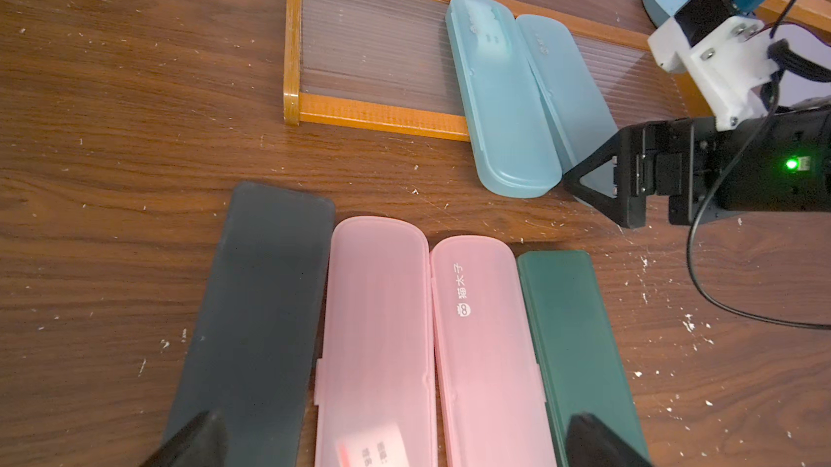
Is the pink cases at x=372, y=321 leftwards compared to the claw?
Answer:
Yes.
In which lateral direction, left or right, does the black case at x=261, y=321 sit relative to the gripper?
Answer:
Left.
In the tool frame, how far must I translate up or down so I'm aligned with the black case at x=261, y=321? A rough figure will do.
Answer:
Down by 0.05 m.
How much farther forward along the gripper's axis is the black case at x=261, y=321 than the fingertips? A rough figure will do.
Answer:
About 0.09 m.
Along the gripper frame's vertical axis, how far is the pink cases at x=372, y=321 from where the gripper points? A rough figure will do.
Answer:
Down by 0.07 m.
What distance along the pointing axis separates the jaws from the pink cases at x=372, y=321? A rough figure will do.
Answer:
About 0.11 m.
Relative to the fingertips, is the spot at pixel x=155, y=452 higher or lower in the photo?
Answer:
Lower.
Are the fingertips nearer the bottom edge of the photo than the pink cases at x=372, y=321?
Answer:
Yes.
